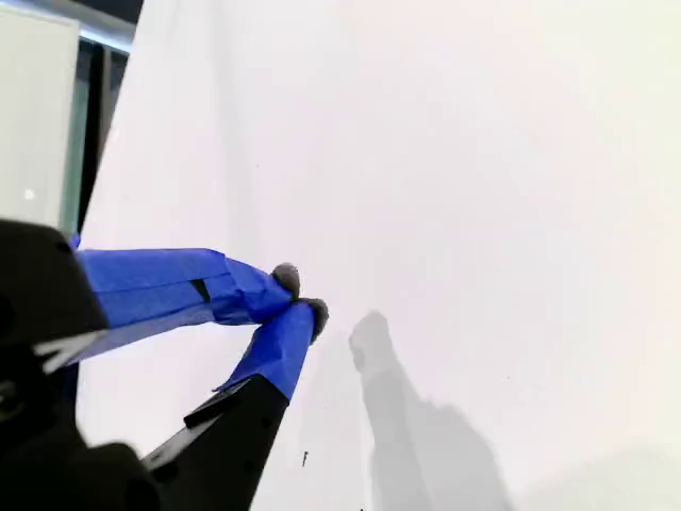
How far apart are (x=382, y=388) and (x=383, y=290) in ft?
0.100

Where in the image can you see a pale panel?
(37, 118)

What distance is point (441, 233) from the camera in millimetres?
137

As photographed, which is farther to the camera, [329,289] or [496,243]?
[329,289]

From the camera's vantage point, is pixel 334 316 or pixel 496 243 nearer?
pixel 496 243

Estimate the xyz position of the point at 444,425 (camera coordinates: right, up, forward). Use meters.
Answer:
(0.027, -0.046, 0.130)

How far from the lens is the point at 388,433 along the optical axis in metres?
0.146

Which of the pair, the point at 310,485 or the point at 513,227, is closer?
the point at 513,227

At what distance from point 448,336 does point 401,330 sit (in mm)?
18

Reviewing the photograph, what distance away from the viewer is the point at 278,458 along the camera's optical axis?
192mm

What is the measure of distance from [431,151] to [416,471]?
0.092m

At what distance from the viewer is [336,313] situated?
0.170 metres

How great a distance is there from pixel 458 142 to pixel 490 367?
62 mm

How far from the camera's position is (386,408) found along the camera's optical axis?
0.148 m

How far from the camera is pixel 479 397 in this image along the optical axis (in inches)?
4.84

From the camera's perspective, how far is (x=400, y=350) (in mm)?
145

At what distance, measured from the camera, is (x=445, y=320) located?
133mm

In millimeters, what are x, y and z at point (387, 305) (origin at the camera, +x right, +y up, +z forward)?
(14, -16, 150)
